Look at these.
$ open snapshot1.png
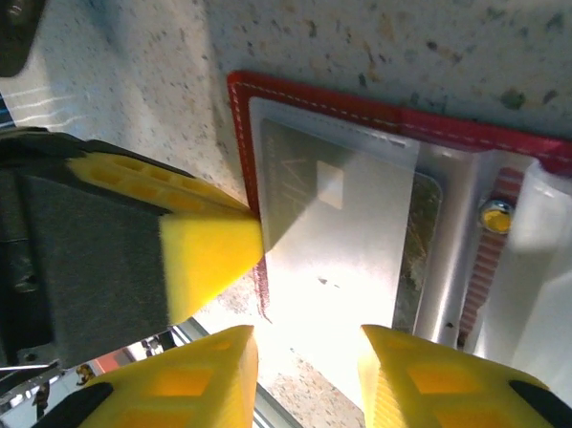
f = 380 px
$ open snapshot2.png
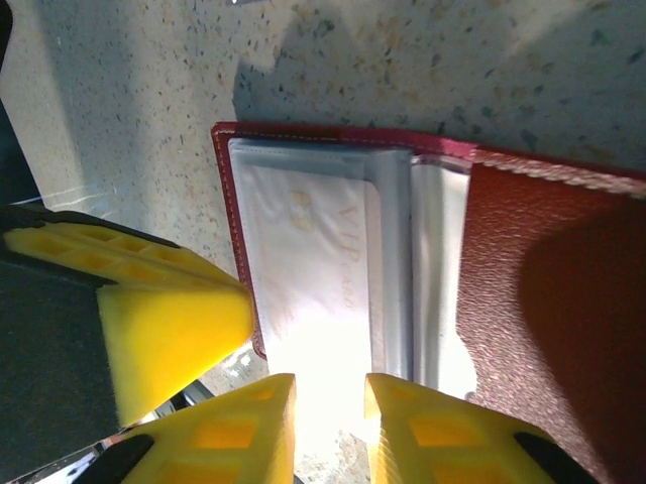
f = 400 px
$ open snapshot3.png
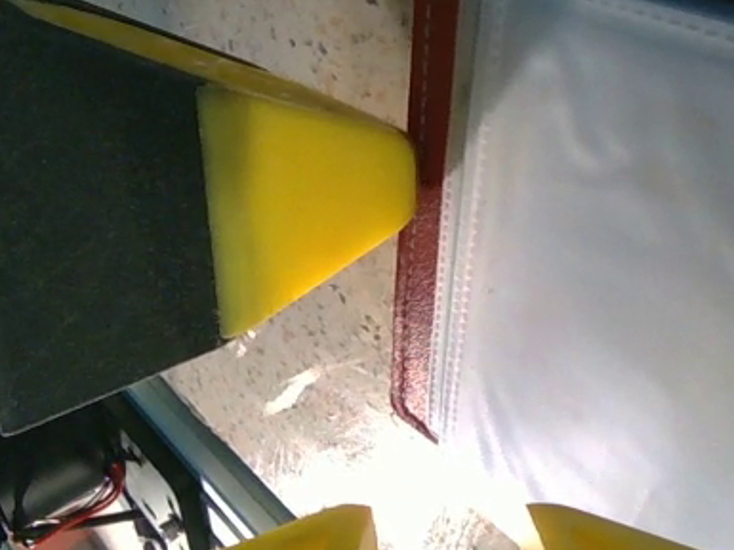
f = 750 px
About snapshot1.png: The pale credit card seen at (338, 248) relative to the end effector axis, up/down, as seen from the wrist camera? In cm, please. 2 centimetres up.
